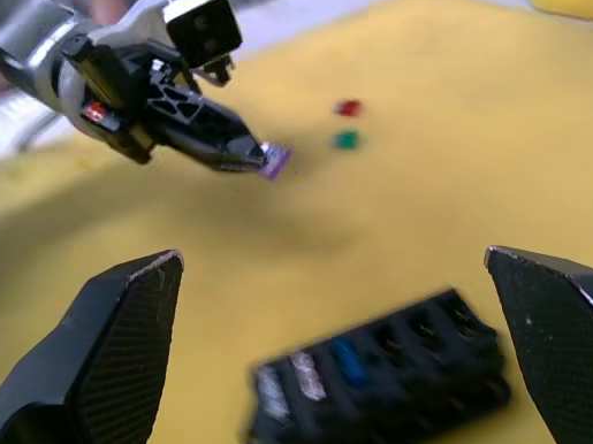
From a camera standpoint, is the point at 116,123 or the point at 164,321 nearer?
the point at 164,321

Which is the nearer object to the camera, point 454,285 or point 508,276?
point 508,276

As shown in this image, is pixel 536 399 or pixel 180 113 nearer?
pixel 536 399

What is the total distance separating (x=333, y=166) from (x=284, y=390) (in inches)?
7.24

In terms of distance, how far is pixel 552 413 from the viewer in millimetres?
79

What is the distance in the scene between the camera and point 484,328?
0.175m

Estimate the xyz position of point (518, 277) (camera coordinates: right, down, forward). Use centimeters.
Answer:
(4.5, 1.1, 9.2)

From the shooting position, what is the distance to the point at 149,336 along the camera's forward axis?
0.080 metres

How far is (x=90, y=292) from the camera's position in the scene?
2.88 inches

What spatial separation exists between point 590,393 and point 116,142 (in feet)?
0.797

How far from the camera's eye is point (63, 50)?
222 millimetres

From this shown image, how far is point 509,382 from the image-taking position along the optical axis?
17.6 centimetres

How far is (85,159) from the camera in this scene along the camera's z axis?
1.328 ft

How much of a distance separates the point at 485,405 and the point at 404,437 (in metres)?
0.033

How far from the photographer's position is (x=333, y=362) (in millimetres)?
174

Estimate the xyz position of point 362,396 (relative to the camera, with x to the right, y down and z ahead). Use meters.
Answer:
(0.024, 0.062, 0.162)

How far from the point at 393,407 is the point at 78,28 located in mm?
266
